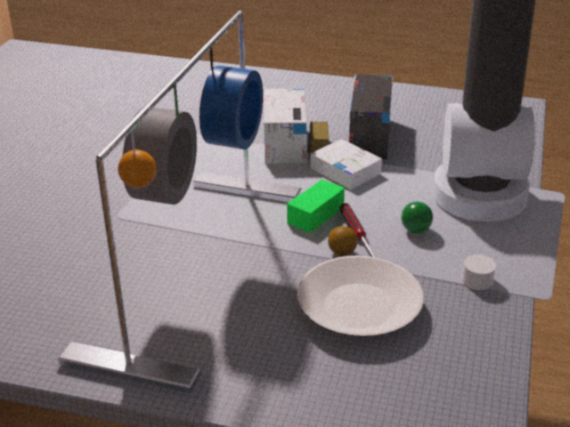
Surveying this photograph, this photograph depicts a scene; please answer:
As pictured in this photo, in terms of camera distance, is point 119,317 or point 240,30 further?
point 240,30

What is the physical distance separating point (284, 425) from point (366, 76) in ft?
2.314

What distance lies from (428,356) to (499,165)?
0.324m

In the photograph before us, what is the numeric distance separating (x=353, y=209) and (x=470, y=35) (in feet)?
0.964

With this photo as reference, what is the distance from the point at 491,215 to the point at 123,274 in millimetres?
509

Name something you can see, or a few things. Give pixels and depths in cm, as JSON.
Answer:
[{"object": "box", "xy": [370, 114], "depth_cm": 134.9}, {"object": "ball", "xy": [342, 241], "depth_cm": 115.0}, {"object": "block", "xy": [318, 136], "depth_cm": 138.4}]

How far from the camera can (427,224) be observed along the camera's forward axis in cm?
119.6

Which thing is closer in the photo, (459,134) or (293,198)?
(459,134)

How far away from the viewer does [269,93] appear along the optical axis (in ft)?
4.657

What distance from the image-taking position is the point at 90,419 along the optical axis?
1.912 m

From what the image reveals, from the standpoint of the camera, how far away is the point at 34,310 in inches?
42.88

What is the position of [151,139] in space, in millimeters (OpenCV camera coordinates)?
(-149, -83, 993)

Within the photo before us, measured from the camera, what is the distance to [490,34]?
113.2 centimetres

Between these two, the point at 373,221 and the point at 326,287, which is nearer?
the point at 326,287

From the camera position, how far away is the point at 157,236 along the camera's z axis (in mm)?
1219

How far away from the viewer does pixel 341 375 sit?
0.989 m

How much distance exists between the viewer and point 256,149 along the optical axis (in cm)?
141.8

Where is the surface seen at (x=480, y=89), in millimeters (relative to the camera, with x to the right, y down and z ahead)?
(261, -166, 1171)
